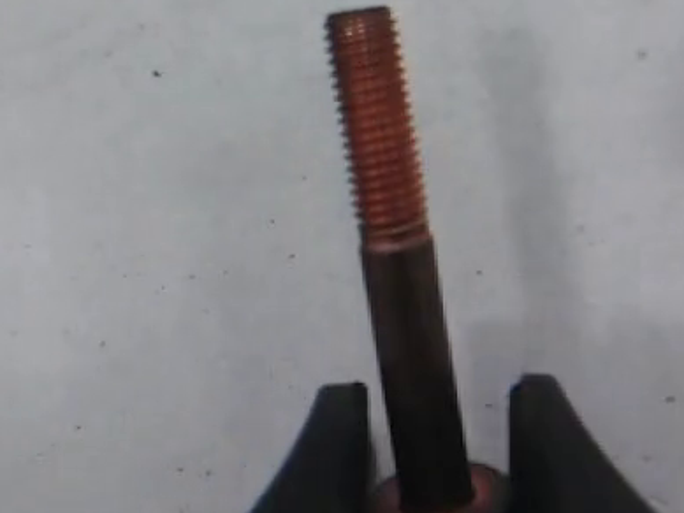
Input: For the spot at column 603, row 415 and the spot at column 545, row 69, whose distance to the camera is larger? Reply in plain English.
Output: Between the spot at column 545, row 69 and the spot at column 603, row 415, the one that lies farther from the camera is the spot at column 603, row 415.
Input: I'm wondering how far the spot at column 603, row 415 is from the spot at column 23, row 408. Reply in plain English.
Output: The 3D distance between the spot at column 23, row 408 and the spot at column 603, row 415 comes to 120 mm.
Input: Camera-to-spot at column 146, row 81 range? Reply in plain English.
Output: Seen from the camera, the spot at column 146, row 81 lies at a depth of 158 mm.
